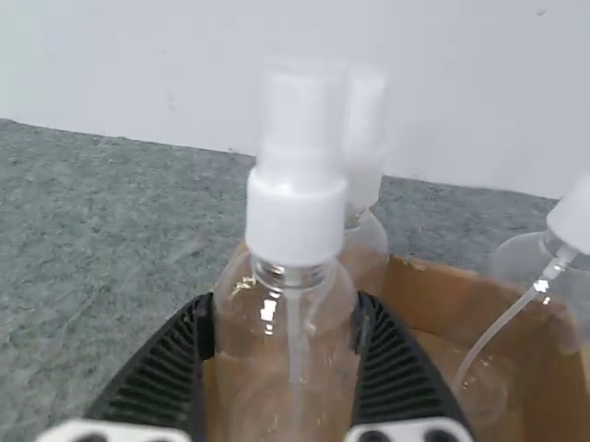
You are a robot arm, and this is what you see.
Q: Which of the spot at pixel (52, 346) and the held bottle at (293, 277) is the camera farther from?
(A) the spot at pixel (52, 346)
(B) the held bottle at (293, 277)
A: (A)
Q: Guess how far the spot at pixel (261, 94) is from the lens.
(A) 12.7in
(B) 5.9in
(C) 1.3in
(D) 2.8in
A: (A)
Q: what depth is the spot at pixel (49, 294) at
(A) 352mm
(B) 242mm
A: (B)
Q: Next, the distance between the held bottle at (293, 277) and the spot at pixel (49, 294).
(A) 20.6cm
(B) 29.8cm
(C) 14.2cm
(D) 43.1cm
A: (A)
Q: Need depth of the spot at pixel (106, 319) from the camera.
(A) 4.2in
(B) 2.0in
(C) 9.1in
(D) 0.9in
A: (C)
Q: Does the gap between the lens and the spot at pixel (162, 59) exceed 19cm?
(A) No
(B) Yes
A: (B)
